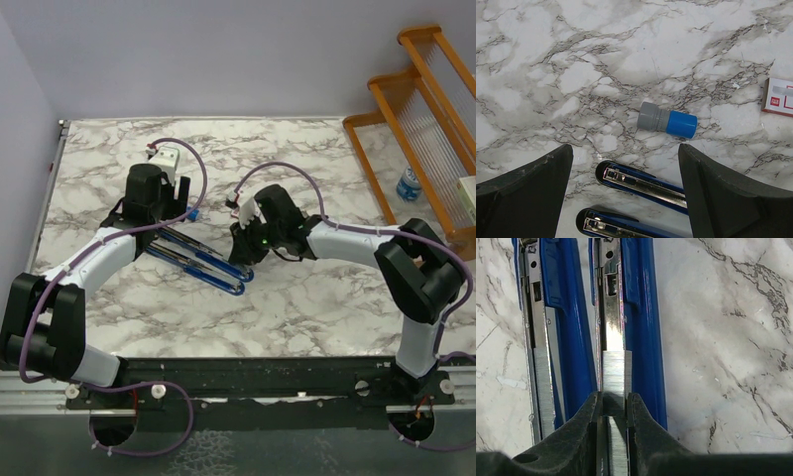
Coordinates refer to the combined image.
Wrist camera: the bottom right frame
Of the staple strip near (615,375) and pixel (684,384), nearest the camera position is the staple strip near (615,375).
Judging by eye, pixel (483,325) is 0.222 meters from the camera.
Ranking pixel (700,408) and pixel (480,428) by depth, the farther comes out as pixel (480,428).
Between the opened blue stapler near (643,308) and the staple strip near (615,375), the distance is 0.040 meters.
From pixel (483,325) to pixel (684,384) it is 0.151 meters.
